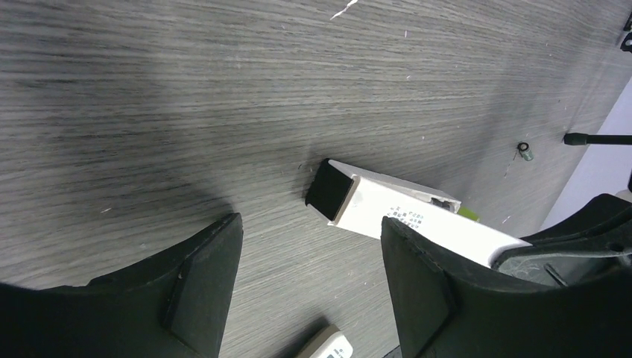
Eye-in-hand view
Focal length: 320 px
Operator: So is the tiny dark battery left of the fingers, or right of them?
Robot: Right
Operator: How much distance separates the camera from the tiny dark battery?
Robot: About 354 mm
